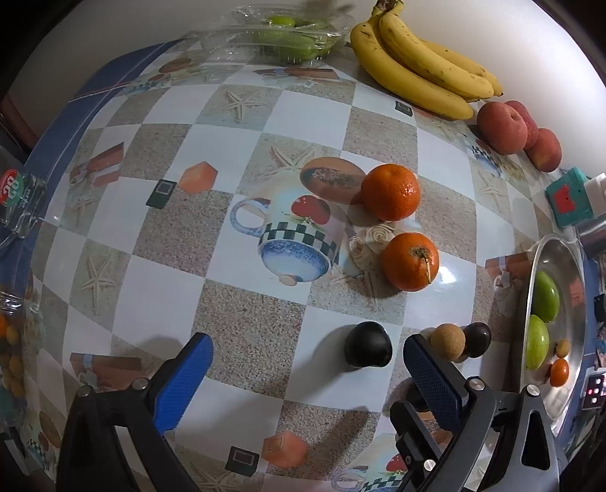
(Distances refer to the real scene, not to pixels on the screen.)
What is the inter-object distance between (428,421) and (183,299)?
19.8 cm

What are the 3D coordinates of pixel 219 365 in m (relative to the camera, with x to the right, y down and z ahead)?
(-0.054, 0.062, 0.129)

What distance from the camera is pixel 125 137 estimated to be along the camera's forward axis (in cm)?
15.5

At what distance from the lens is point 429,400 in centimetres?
7.8

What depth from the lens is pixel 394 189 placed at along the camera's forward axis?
130 millimetres

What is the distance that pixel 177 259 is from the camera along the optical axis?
0.461ft

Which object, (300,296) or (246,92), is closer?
(300,296)

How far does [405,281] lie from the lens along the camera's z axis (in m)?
0.128

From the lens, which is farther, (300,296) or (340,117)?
(340,117)

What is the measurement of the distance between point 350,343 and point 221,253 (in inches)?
3.87

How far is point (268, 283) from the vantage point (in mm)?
143

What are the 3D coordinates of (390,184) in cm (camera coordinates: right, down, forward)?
(5.2, -5.1, 13.1)

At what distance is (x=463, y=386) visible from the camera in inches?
2.52

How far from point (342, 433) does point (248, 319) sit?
0.100m

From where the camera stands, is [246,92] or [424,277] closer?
[424,277]

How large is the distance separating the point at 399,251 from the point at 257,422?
5.43 inches

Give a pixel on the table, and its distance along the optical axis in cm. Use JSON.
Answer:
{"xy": [159, 242], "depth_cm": 14.2}

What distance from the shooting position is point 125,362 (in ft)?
0.392
